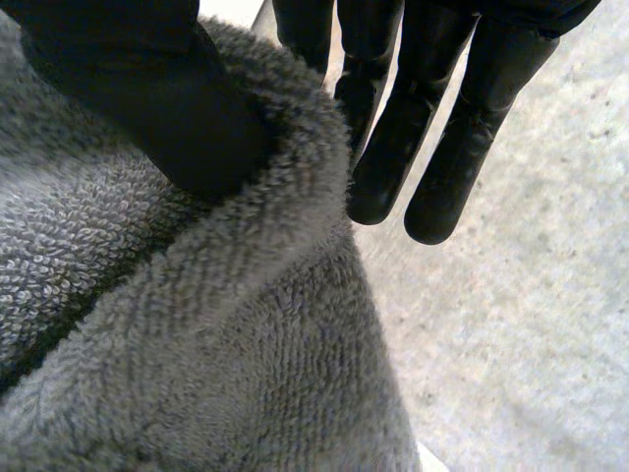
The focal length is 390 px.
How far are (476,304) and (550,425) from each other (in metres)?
0.200

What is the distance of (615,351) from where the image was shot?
537 mm

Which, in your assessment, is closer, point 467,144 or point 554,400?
point 467,144

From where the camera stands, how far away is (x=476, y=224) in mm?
642

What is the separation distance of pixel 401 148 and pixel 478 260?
21.87 inches

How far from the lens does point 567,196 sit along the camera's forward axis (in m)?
0.576

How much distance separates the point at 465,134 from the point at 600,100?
23.28 inches

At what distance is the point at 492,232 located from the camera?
2.059 ft

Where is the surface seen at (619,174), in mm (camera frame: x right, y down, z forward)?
(437, -82, 542)

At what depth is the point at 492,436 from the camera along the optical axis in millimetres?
611

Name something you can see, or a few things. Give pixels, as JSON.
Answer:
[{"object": "towel", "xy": [198, 344]}]

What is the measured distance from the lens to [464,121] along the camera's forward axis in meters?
0.128

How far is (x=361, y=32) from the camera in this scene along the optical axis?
13.8 centimetres

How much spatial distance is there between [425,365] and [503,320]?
15.4 cm

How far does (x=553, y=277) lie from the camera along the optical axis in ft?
1.903

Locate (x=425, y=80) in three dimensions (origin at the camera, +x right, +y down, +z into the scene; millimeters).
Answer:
(40, -54, 136)

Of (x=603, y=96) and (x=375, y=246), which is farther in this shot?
(x=375, y=246)

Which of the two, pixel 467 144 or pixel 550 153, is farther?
pixel 550 153
